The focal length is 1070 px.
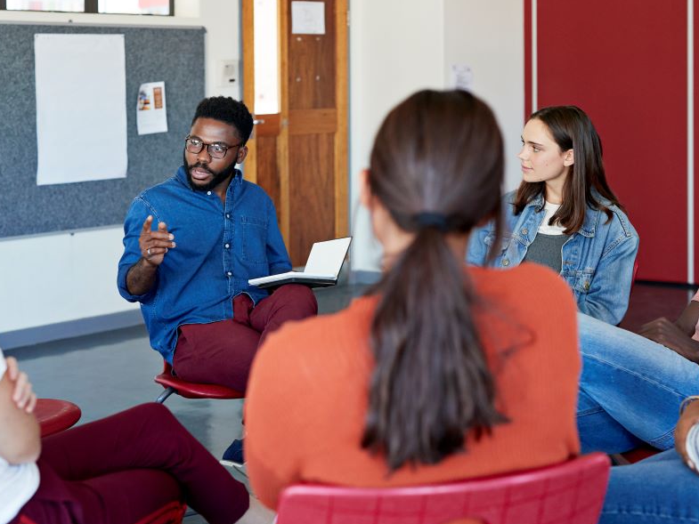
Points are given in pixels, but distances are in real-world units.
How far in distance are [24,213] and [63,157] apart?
1.07ft

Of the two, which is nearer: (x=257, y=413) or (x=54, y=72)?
(x=257, y=413)

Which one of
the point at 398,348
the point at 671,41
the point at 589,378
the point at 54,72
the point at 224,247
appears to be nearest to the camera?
the point at 398,348

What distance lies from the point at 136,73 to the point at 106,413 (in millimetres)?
1990

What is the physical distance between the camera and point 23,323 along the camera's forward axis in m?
4.80

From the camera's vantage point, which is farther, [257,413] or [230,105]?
[230,105]

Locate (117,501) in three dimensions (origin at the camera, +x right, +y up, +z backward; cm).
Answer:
(-35, -36, -162)

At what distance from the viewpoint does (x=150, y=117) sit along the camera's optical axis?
5215mm

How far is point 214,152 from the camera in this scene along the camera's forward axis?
9.58 feet

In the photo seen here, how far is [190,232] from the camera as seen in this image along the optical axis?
291 centimetres

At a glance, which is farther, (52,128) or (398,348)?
(52,128)

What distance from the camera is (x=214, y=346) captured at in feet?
9.06

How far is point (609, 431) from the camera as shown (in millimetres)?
2182

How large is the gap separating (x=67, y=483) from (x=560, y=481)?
0.74m

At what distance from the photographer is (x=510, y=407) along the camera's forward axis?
4.13 ft

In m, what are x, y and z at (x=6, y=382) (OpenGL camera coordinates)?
(-0.45, -0.16, -1.40)

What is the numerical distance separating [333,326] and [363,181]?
7.9 inches

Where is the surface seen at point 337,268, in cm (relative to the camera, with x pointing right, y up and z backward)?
(-3, -2, -275)

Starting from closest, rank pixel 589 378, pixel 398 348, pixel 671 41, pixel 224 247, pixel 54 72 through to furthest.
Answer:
pixel 398 348, pixel 589 378, pixel 224 247, pixel 54 72, pixel 671 41

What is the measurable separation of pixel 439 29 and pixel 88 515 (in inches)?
194

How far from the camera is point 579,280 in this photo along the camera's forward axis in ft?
9.21

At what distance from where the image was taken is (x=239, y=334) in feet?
9.12

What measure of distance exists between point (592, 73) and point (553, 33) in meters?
0.37
